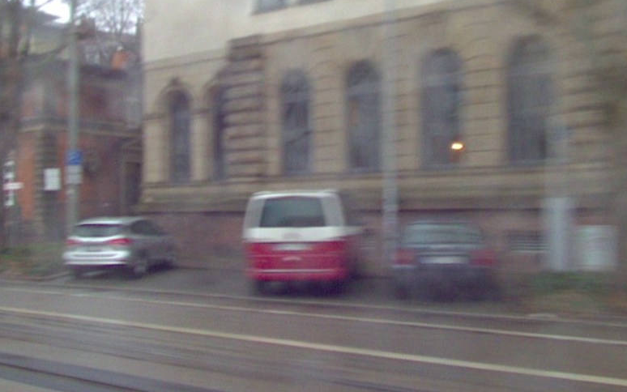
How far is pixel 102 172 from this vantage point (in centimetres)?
3312

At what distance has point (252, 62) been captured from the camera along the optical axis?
23609 mm

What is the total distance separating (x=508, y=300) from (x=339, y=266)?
3.00m

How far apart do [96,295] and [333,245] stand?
4.99 meters

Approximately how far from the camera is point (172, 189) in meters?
26.5

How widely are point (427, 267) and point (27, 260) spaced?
12.3 m

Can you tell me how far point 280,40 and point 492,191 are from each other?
756cm

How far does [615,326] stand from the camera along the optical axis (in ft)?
37.7

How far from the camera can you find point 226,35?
25327mm

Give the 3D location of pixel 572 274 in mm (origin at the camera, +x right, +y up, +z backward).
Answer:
(4426, -1307, -14497)

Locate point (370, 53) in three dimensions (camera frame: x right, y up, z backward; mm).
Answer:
(1470, 3656, -21578)

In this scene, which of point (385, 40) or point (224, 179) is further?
point (224, 179)

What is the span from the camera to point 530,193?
19092 millimetres

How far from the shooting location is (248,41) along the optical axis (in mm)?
23728

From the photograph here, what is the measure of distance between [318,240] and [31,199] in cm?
1959

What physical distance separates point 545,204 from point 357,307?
6.82 metres

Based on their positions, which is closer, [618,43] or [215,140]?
[618,43]

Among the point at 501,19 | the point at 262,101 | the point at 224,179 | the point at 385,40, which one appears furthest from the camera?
the point at 224,179

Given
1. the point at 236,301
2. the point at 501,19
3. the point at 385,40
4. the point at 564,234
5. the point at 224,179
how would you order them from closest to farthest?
1. the point at 236,301
2. the point at 564,234
3. the point at 501,19
4. the point at 385,40
5. the point at 224,179

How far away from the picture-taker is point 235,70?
78.7ft

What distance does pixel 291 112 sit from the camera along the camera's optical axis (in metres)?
26.1

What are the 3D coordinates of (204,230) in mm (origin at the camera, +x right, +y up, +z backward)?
(-3503, -1070, -25521)

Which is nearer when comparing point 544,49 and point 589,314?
point 589,314
